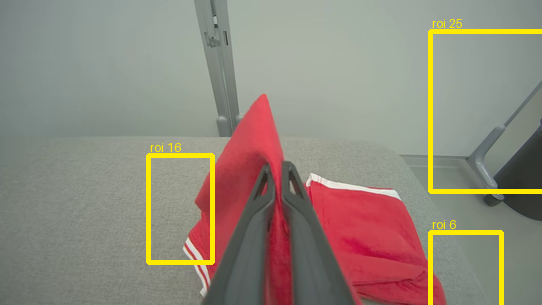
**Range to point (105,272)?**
24.5 cm

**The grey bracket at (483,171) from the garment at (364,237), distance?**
92.7 cm

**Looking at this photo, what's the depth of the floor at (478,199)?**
80.8 cm

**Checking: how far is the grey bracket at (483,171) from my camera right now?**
81.2 cm

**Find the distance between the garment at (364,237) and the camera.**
25.3 cm

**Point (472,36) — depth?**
54.3 cm

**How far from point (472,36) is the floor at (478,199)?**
63.5 cm

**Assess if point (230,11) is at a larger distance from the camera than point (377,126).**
nope

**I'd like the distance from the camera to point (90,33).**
55.1 cm

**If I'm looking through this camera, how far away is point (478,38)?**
54.6 cm

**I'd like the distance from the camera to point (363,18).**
52.9 cm

